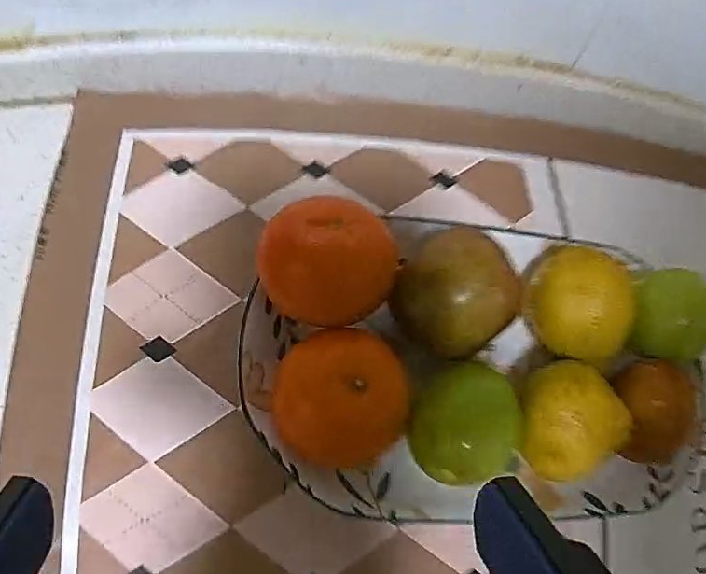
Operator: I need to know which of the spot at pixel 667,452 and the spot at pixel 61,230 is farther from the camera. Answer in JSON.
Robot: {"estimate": "spot at pixel 61,230"}
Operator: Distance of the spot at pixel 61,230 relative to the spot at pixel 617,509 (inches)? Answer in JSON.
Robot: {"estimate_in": 14.0}
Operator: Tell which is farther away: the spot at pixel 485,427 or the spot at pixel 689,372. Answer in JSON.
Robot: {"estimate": "spot at pixel 689,372"}
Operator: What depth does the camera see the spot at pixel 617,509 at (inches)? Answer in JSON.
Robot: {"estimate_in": 10.5}
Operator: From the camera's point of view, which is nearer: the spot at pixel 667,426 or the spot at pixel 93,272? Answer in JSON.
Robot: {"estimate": "spot at pixel 667,426"}
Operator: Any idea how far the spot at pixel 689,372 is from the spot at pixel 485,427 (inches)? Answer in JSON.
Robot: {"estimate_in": 6.5}
